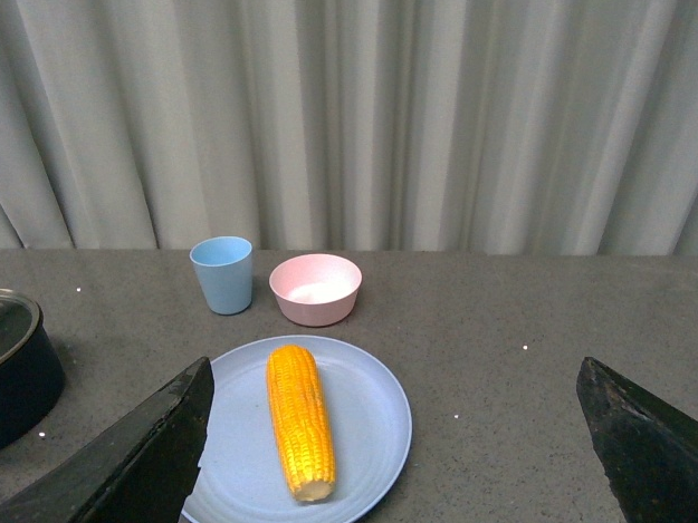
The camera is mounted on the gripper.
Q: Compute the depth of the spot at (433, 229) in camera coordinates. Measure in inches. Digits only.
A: 28.5
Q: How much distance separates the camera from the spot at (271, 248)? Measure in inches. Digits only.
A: 30.2
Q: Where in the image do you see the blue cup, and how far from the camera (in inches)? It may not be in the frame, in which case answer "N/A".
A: (223, 273), 21.3 inches
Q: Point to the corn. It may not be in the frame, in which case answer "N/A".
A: (298, 419)
